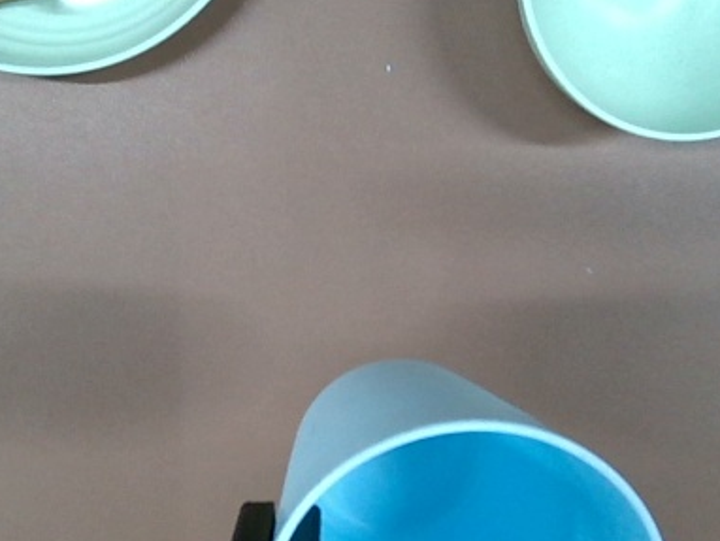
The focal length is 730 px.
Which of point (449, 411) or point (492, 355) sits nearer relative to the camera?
point (449, 411)

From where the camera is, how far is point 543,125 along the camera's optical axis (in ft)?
1.131

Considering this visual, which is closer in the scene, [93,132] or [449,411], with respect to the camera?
[449,411]

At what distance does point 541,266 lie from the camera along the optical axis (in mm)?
357

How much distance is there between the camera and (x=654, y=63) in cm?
33.0

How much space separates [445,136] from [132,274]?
0.529 feet

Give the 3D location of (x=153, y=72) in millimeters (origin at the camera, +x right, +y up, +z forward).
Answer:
(-94, 90, 330)

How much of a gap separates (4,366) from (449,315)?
0.723 feet

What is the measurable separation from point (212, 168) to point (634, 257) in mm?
206

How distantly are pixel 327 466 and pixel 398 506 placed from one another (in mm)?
98

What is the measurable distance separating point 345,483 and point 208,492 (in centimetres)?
17.0

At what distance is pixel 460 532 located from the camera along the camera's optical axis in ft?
0.690

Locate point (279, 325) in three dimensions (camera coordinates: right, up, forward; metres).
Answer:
(-0.039, -0.027, 0.354)

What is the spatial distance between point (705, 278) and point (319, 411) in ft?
0.833

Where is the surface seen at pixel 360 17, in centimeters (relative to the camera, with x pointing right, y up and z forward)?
(0.0, 11.3, 33.1)

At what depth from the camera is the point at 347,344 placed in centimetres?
35.8

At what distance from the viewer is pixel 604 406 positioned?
1.218 ft

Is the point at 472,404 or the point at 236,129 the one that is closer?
the point at 472,404

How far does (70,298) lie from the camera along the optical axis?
34.6 cm

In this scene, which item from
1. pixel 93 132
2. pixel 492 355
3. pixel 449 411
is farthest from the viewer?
pixel 492 355

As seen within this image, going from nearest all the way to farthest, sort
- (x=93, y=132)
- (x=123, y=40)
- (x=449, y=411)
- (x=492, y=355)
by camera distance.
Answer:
(x=449, y=411)
(x=123, y=40)
(x=93, y=132)
(x=492, y=355)

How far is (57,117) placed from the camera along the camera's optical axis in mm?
331

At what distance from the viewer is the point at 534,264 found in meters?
0.356
